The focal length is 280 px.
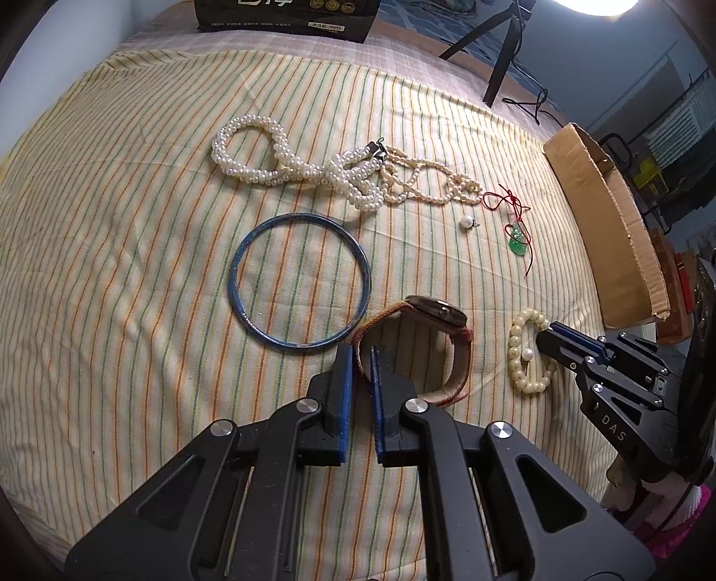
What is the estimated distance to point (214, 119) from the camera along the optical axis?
0.147 m

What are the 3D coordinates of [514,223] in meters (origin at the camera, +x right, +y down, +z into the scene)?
(0.128, -0.048, 0.197)

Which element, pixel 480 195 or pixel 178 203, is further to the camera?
pixel 480 195

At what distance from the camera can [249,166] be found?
5.67 inches

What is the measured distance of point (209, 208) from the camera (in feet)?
0.422

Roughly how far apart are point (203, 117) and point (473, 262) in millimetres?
211

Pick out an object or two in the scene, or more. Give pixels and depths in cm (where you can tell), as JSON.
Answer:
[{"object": "watch", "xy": [429, 330], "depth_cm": 14.4}, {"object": "cream pearl strand", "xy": [429, 183]}, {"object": "striped cloth", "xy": [134, 223], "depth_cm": 11.2}]

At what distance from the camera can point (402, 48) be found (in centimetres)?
28.9

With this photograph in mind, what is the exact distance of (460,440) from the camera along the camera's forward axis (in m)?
0.061

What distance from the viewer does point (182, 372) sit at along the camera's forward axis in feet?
0.331

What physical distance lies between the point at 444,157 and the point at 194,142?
0.608 feet

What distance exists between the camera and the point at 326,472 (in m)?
0.105

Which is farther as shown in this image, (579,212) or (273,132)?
(579,212)

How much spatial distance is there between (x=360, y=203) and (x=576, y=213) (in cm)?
27.4

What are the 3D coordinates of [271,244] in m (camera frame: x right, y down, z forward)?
(-0.044, -0.019, 0.133)

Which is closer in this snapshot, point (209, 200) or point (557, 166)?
point (209, 200)

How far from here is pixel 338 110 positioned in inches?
7.24

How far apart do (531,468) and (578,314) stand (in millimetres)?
214
